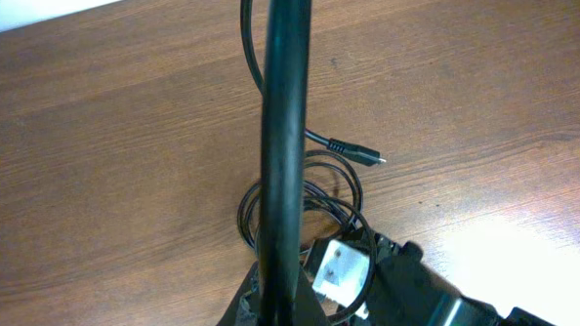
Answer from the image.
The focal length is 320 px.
### Can you tell how much farther the camera is from pixel [187, 106] than from pixel [272, 221], in centimetres? Digits only.
43

### Tell me the distance from the viewpoint to pixel [293, 325]. [centimetres] Digits only.
6

### In the actual world, pixel [293, 325] is how far from pixel [25, 239], in centimetres? Digits only.
56

### Find the depth of pixel [25, 239]. [centimetres] Digits only.
45

### At what distance from the camera does pixel [213, 101] appear, in centimetres? Digits only.
49

